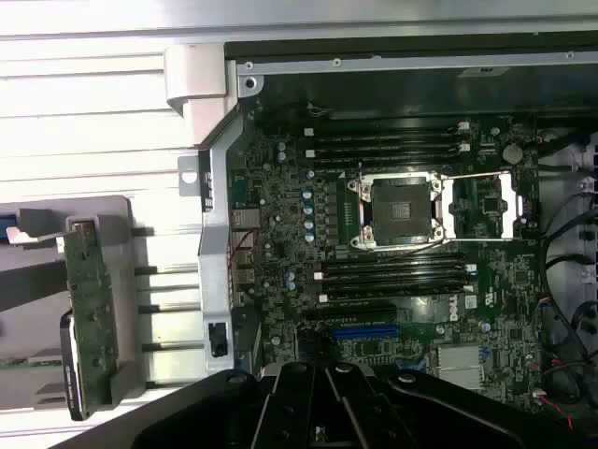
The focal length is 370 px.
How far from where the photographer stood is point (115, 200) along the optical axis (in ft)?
1.21

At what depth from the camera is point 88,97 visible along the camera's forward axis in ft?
1.21

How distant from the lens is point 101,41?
0.37 m

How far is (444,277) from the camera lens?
36.2 centimetres

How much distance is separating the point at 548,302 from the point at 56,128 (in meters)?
0.52

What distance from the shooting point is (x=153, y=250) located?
37.6cm

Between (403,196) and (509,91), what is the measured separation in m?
0.12

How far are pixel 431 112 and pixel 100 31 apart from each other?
338mm

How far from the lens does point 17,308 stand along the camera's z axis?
1.201ft

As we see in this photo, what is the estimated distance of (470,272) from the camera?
0.36m

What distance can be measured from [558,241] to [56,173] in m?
0.52

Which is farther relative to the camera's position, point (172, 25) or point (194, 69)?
point (172, 25)

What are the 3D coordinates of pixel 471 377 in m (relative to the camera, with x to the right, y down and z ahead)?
(0.174, 0.149, 0.366)

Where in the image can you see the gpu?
(88,310)

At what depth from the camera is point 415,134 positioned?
356 millimetres

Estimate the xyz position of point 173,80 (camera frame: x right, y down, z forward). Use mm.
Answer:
(-71, -84, 209)

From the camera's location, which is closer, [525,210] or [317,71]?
[317,71]

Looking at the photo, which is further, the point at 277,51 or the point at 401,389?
the point at 277,51
